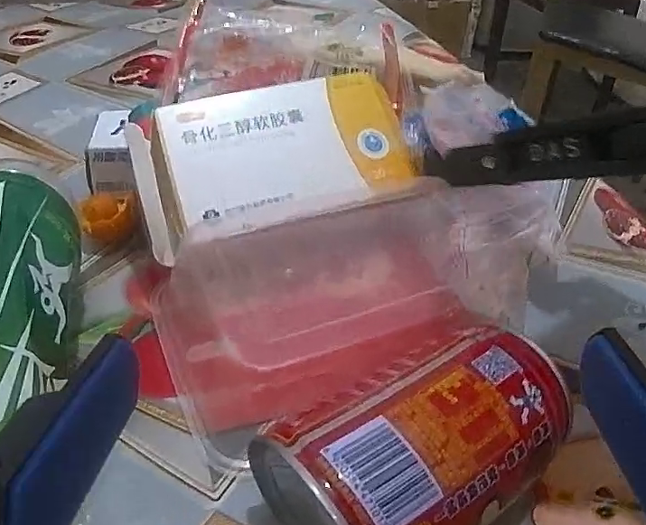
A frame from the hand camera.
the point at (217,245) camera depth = 8.6 in
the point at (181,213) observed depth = 9.3 in
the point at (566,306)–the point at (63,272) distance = 9.6 in
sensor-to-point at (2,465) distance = 2.8 in
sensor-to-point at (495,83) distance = 64.4 in
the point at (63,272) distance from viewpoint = 8.3 in
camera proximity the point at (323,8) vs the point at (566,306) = the point at (566,306)
